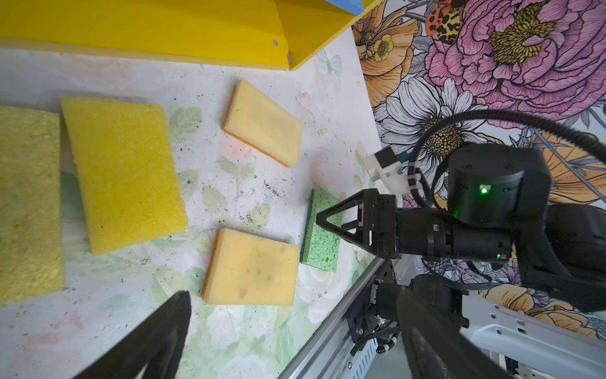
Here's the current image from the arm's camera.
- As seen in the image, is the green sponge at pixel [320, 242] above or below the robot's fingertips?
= above
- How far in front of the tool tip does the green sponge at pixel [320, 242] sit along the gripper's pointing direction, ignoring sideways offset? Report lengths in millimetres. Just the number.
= 198
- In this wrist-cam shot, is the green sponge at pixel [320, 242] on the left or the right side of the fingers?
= right
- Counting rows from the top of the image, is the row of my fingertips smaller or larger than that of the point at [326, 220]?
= larger
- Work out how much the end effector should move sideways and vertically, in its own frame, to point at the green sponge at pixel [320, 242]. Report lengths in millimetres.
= 43 right, 142 down
